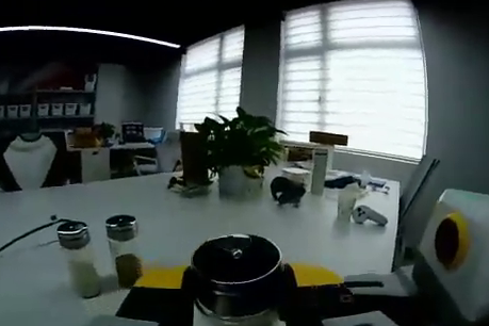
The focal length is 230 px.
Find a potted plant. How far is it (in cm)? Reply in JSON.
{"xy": [241, 145], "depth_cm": 89.3}
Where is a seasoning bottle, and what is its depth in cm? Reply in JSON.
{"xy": [74, 232], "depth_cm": 25.4}
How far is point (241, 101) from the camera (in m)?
3.023
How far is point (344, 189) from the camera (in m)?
1.048
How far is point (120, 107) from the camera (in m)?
4.488
